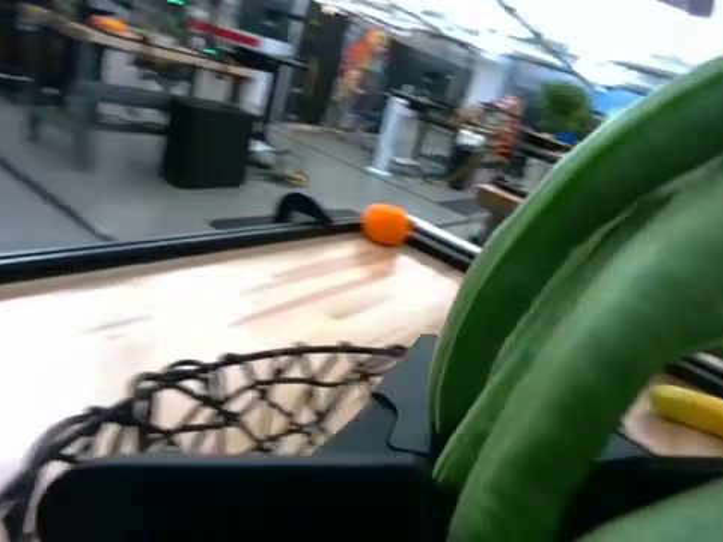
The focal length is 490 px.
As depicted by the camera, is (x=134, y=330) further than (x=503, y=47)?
No

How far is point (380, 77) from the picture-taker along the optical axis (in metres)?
5.269

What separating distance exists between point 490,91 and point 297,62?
2.000 m

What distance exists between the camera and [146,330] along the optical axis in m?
0.429

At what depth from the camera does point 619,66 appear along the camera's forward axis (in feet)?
14.803

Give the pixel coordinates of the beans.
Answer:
(634, 286)

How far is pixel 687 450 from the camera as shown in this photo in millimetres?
472

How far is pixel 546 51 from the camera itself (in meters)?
4.760

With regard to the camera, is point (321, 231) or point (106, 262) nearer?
point (106, 262)

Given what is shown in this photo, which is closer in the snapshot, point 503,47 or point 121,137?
point 121,137

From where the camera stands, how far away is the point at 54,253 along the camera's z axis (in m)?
0.479

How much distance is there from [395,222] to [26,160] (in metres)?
3.183

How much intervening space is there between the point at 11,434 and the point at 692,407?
600 mm

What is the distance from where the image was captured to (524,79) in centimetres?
488.5

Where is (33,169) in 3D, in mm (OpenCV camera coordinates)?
(-1914, -598, 3063)

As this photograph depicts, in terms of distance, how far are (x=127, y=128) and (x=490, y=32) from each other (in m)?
3.578

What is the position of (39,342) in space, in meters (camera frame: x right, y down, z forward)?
(-0.234, 0.053, 0.380)

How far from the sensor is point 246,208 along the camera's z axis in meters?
3.465
